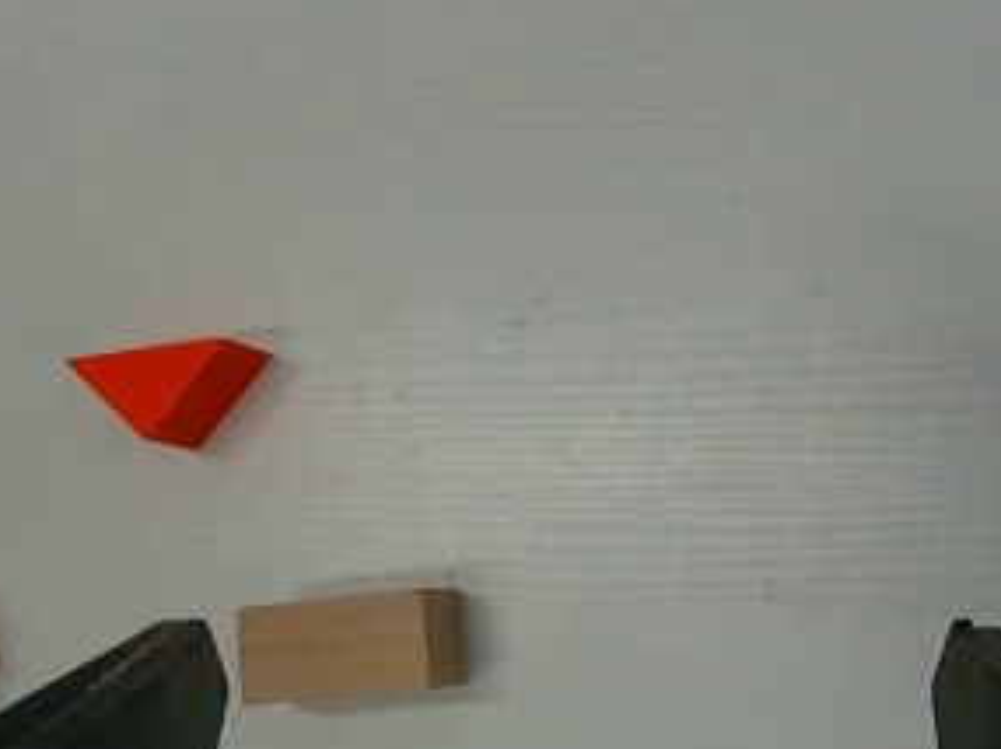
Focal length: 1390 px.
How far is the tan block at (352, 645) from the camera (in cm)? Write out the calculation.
Physical size ~ 2.7 cm
Edge pixels: (347, 592), (359, 704)
Size in the image = sqrt((359 - 347)**2 + (704 - 592)**2) = 113 px
Depth = focal length * physical size / size in the image = 1390 * 2.7 / 113 = 33.2 cm
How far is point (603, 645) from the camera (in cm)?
33.6
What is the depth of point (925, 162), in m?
0.33
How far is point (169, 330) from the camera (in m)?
0.38
